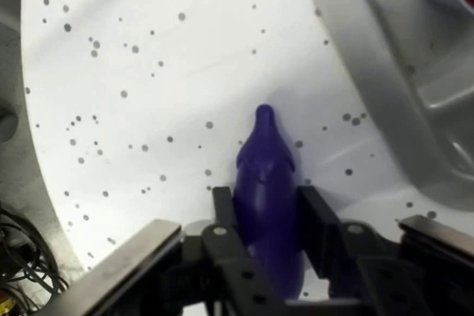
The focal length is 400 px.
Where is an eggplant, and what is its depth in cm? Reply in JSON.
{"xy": [267, 216], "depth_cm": 14.9}
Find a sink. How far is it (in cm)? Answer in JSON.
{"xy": [379, 81], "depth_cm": 14.3}
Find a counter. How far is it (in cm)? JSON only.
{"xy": [160, 98], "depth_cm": 17.6}
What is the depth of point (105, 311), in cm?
8.9
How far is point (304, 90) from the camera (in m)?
0.158
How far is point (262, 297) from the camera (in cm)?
9.1
